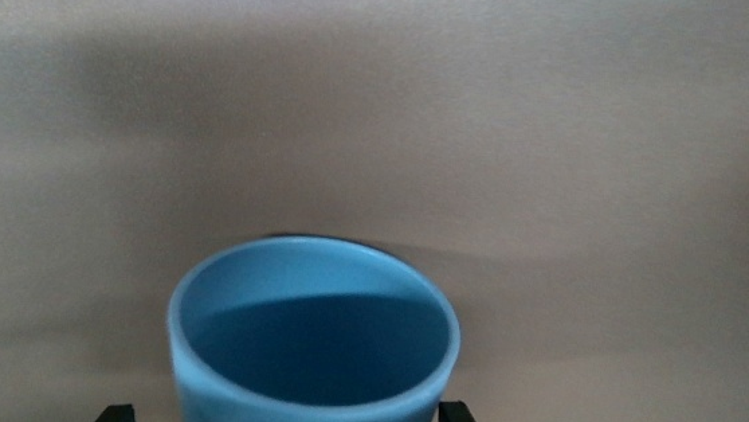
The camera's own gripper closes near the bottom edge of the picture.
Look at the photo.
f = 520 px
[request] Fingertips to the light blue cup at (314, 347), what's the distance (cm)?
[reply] approx. 2.9 cm
